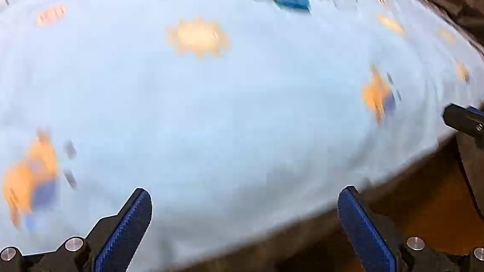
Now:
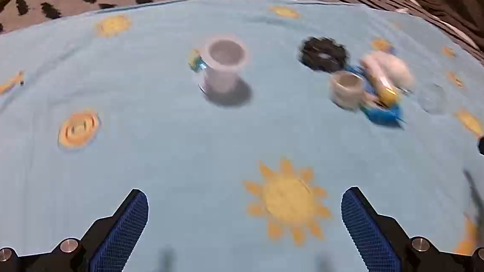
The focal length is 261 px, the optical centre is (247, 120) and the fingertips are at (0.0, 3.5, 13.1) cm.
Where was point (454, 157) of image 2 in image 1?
[361, 34]
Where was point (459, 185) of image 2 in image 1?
[366, 51]
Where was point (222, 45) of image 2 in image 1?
out of view
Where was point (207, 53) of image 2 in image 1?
out of view
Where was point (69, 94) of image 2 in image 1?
[44, 1]
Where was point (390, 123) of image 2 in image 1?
[298, 9]
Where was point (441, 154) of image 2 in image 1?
[348, 31]
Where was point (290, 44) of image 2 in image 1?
out of view
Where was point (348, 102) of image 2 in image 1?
out of view
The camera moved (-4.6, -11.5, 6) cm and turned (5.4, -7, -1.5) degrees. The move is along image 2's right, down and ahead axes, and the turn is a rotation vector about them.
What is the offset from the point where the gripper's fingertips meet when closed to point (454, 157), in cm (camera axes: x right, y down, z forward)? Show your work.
In image 1: (361, 34)
Lens distortion: too large to triangulate
Estimated depth ≈ 21.8 cm
Right of the camera ≈ 22.8 cm
Down from the camera ≈ 4.1 cm
From the fingertips = (right, down, depth) − fingertips = (22.8, 4.1, 21.8) − (0.0, 3.5, 13.1) = (22.8, 0.6, 8.7) cm
If I closed now, would that point be between the fingertips? no
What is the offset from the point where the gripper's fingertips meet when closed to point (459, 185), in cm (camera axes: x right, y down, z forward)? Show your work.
In image 1: (366, 51)
Lens distortion: too large to triangulate
Estimated depth ≈ 19.3 cm
Right of the camera ≈ 21.6 cm
Down from the camera ≈ 6.5 cm
From the fingertips = (right, down, depth) − fingertips = (21.6, 6.5, 19.3) − (0.0, 3.5, 13.1) = (21.6, 3.0, 6.2) cm
If I closed now, would that point be between the fingertips? no
